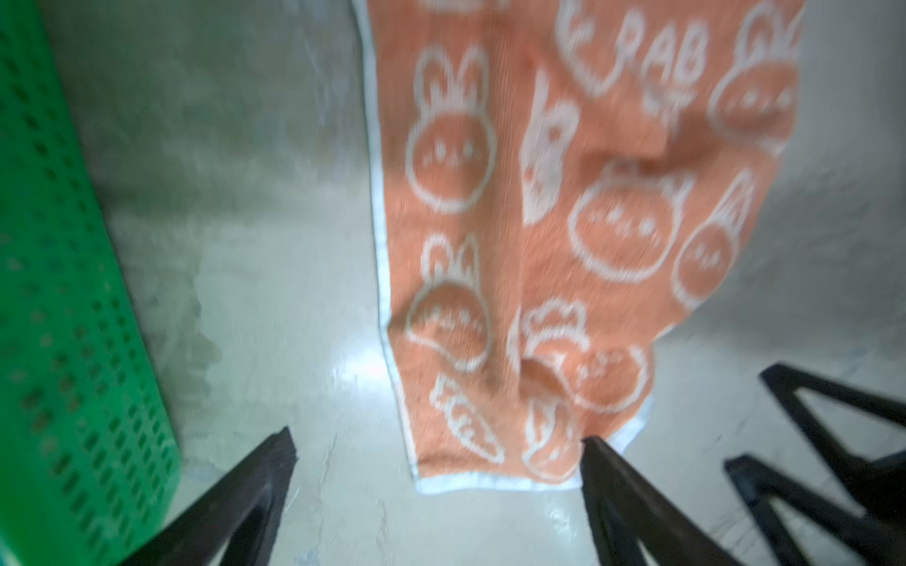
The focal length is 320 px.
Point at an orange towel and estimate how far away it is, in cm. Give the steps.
Location: (580, 132)
Endpoints: (376, 246), (741, 246)
Size in the image = 741 - 376 = 365 px
Real size: about 19.9 cm
Distance from the camera = focal length * real size / size in the image = 320 * 19.9 / 365 = 17.4 cm
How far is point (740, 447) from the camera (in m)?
0.258
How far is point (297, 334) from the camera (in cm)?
16.7
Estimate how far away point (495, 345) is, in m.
0.149
